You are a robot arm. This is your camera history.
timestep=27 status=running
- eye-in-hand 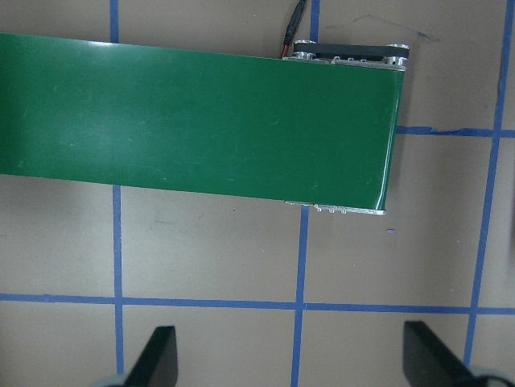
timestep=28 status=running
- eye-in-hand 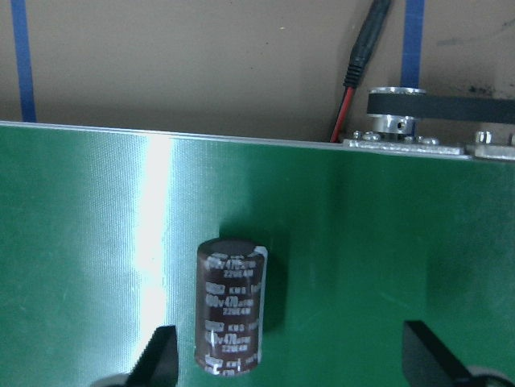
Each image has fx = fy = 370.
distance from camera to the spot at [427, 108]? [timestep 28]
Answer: The distance between the lens and the spot at [427, 108] is 16.8 cm.
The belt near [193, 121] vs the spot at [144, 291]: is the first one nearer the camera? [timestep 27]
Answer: yep
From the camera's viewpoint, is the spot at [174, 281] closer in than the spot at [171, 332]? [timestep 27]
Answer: nope
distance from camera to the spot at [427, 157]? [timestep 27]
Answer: The distance from the camera to the spot at [427, 157] is 47.4 cm.
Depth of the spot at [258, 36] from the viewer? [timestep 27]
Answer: The distance from the camera to the spot at [258, 36] comes out to 45.0 cm.
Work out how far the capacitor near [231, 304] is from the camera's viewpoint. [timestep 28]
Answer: The capacitor near [231, 304] sits 15.3 cm from the camera.
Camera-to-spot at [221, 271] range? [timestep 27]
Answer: The camera is separated from the spot at [221, 271] by 49.5 cm.
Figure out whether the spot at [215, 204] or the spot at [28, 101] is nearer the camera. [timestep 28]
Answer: Comparing the spot at [28, 101] with the spot at [215, 204], the nearer to the camera is the spot at [215, 204].
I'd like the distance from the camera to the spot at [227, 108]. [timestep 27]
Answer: Along the camera's viewing axis, the spot at [227, 108] is 40.0 cm out.
